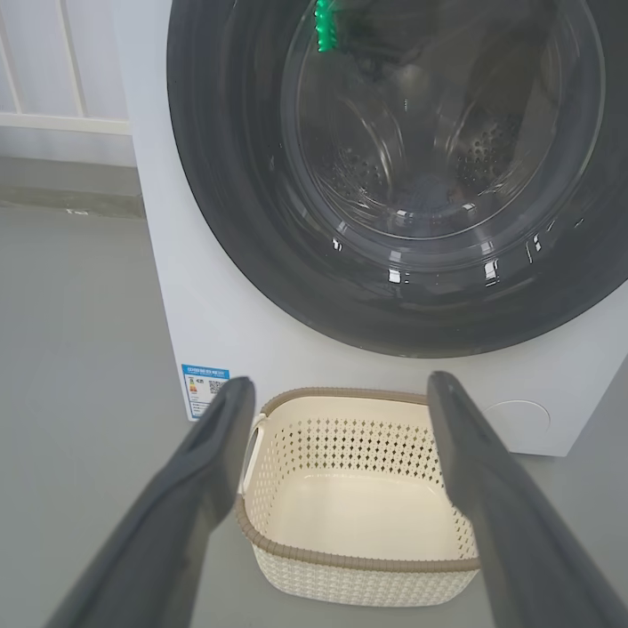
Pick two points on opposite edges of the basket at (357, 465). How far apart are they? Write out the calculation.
Actual size ≈ 23.1 cm
Endpoints: (357, 390), (357, 604)
Size in the image = 604 − 390 = 214 px
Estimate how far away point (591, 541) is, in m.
0.542
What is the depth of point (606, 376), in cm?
54.3
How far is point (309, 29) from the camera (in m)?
0.370
